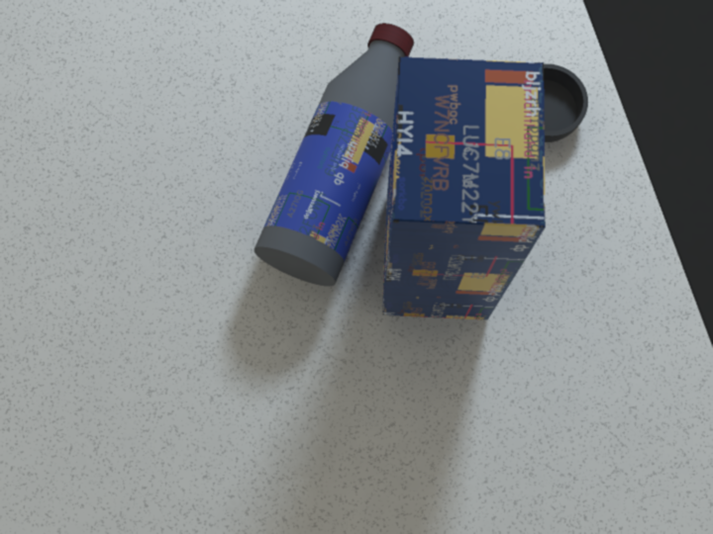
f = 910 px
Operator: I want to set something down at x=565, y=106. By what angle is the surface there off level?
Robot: approx. 0°
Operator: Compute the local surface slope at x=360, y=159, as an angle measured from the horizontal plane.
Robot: approx. 34°
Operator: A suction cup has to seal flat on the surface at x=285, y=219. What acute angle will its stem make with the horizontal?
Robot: approx. 63°
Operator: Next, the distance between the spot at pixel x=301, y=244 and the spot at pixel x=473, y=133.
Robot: approx. 17 centimetres
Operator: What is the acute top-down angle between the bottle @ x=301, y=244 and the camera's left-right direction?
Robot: approx. 68°
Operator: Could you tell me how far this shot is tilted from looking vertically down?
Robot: approx. 16°
